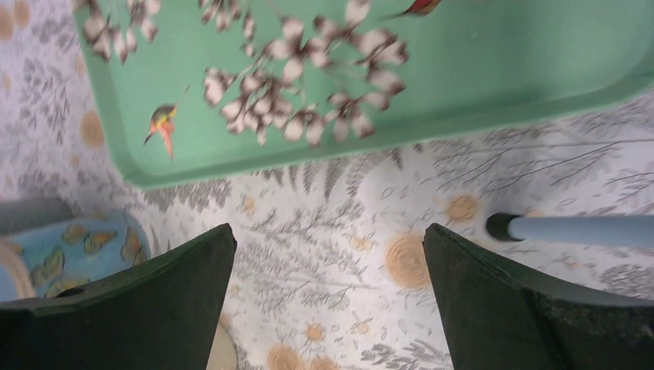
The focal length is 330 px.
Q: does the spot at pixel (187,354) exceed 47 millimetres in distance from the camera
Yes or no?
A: yes
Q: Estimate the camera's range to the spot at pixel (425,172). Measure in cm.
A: 24.4 centimetres
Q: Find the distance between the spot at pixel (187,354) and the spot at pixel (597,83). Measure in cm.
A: 24.9 centimetres
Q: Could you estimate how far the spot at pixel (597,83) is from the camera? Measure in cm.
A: 19.4 centimetres
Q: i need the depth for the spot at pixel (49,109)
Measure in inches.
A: 15.3 inches
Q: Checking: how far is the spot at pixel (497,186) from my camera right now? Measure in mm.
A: 228 millimetres
